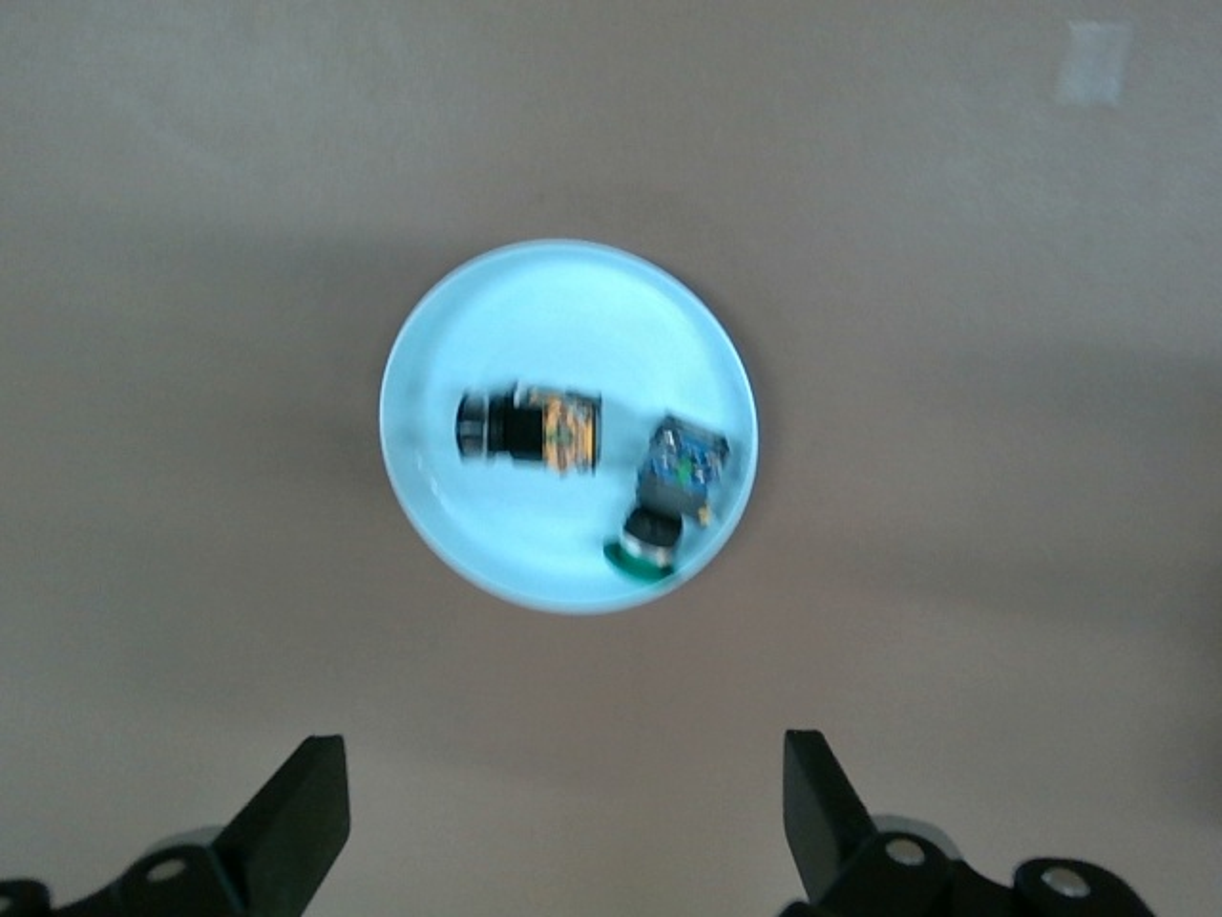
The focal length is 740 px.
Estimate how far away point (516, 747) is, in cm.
44.5
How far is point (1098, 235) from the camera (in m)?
0.319
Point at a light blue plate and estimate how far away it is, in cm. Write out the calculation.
Position in the image: (583, 316)
Edges: (380, 426), (757, 426)
Size in the image = 757 - 380 = 377 px
Actual size ≈ 18.4 cm
Depth = focal length * actual size / size in the image = 740 * 18.4 / 377 = 36.1 cm
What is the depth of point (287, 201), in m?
0.353
